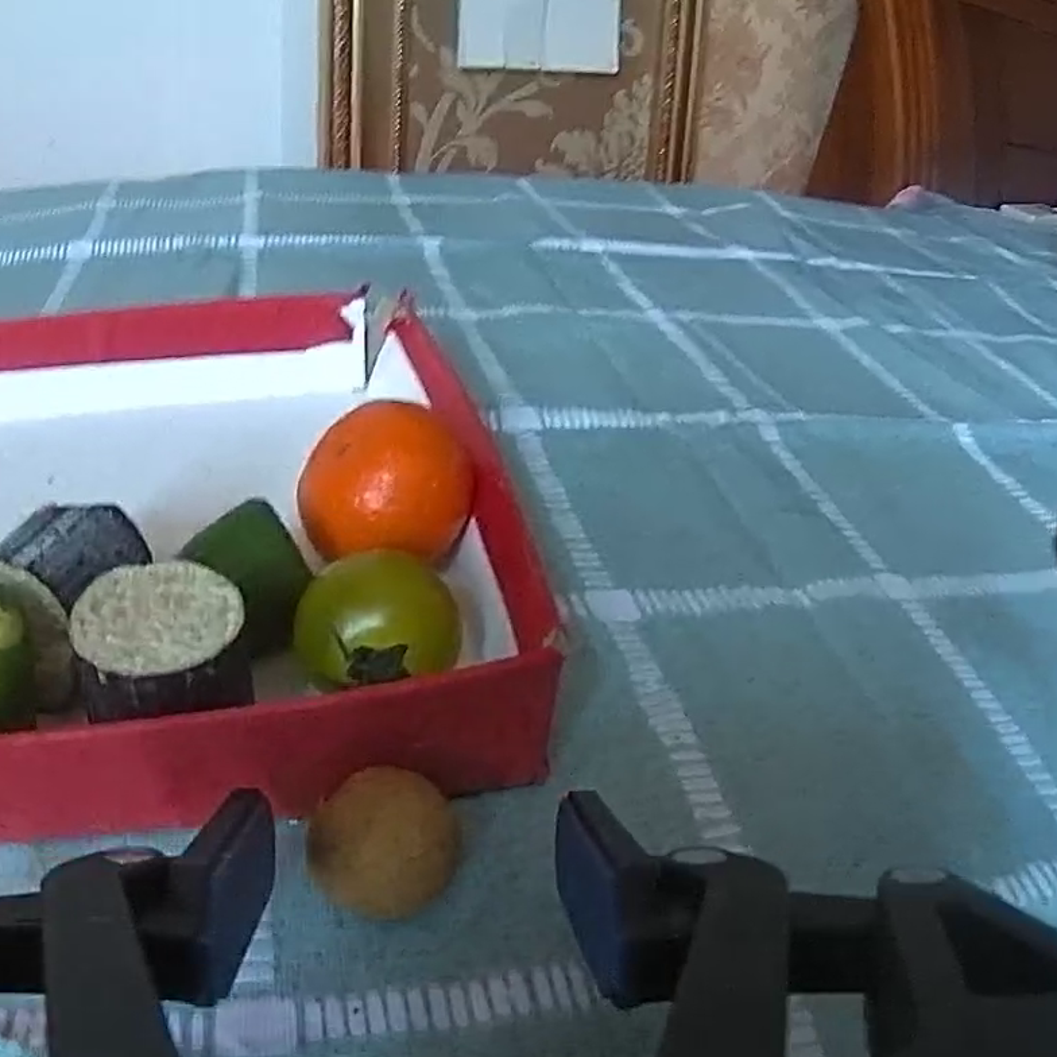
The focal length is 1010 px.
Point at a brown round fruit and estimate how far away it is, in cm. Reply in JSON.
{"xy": [382, 841], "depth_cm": 16.1}
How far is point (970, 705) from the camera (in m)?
0.223
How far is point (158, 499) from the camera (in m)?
0.281
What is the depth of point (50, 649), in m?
0.188
